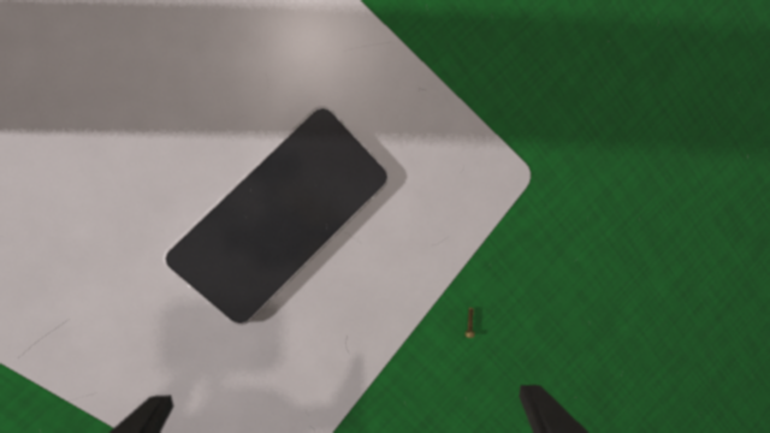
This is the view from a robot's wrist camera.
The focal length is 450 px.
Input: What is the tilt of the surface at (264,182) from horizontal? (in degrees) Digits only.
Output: 0
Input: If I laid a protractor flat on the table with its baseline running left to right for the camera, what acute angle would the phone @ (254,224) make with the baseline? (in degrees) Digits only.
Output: 44
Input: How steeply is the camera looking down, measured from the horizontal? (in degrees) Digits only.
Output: 75
